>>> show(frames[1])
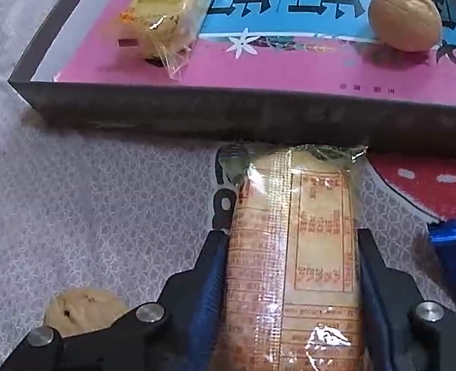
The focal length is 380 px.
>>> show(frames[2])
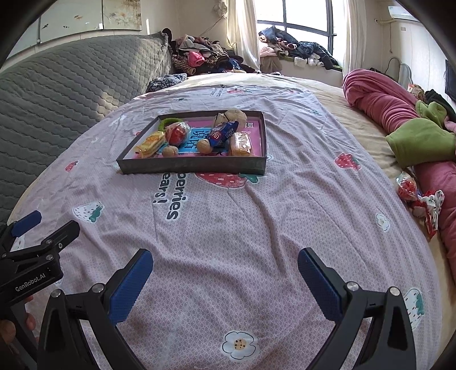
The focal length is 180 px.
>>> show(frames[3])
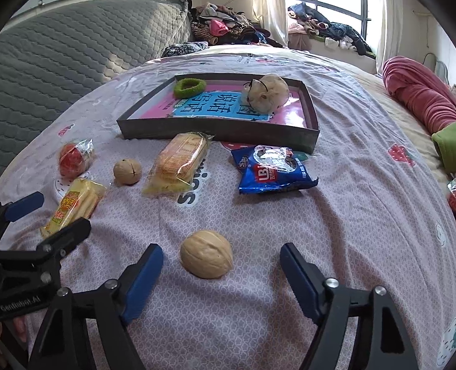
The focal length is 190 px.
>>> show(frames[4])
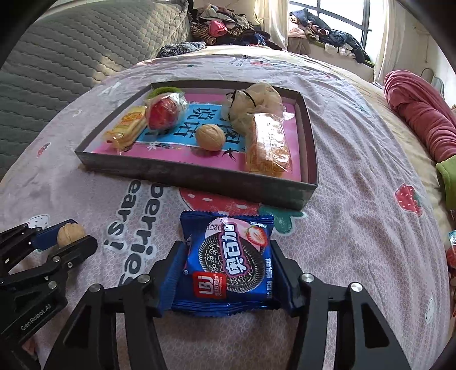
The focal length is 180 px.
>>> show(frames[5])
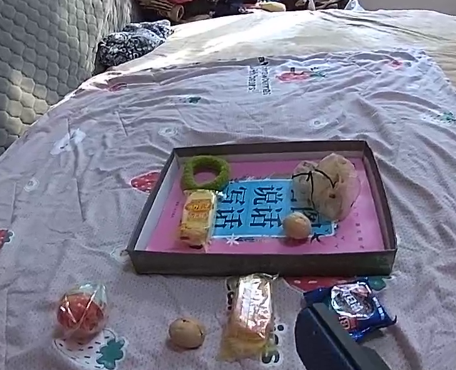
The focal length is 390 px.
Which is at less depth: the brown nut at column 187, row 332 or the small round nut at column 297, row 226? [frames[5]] the brown nut
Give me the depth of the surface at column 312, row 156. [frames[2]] 12.5in
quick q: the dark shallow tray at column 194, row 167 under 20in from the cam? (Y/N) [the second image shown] Y
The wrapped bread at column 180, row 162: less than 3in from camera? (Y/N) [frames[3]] N
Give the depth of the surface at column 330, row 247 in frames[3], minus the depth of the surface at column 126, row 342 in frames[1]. 2.1in
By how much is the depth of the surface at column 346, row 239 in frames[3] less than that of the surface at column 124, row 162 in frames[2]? 7.7in
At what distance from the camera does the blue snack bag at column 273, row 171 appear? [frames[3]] 6.1in
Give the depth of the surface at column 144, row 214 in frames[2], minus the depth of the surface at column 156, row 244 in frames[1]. 3.5in
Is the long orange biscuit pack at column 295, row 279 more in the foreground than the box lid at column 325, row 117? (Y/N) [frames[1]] Y
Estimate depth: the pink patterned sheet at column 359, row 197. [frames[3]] 6.3in
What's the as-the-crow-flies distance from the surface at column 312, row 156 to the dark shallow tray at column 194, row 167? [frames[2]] 9.0in
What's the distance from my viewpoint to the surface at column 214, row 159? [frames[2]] 11.3in
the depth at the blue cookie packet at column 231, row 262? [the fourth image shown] 3.8in
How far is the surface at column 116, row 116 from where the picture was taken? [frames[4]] 9.3in
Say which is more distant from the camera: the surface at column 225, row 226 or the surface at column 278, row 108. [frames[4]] the surface at column 278, row 108
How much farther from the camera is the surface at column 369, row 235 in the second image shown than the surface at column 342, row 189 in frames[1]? 2.5in
